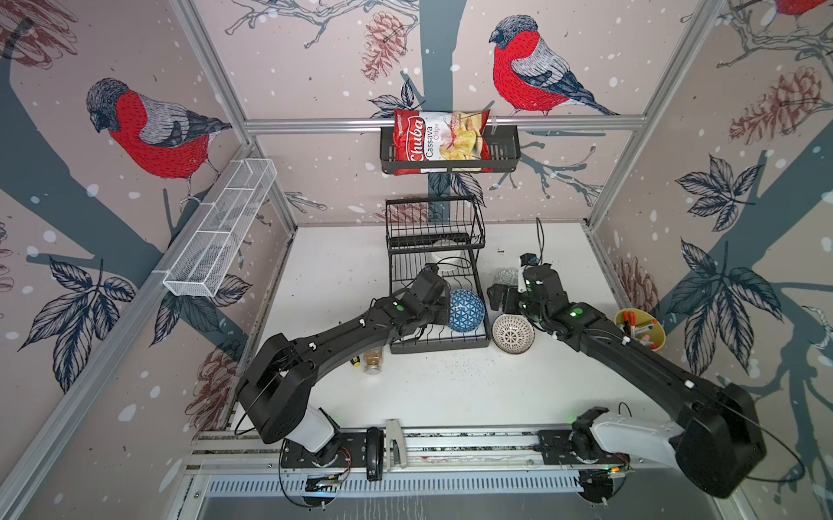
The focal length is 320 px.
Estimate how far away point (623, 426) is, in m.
0.582
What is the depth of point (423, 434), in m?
0.777
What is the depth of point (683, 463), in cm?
44.3
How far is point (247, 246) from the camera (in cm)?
100.2
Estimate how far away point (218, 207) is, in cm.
79.2
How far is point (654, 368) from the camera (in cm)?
47.1
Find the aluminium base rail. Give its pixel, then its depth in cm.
(388, 463), 70.7 cm
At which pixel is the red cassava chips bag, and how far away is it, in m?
(418, 135), 0.888 m
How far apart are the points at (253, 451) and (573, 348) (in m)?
0.773
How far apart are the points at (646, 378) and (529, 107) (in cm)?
77.6
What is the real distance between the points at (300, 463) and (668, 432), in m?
0.739
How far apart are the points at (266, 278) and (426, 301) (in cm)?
73.0
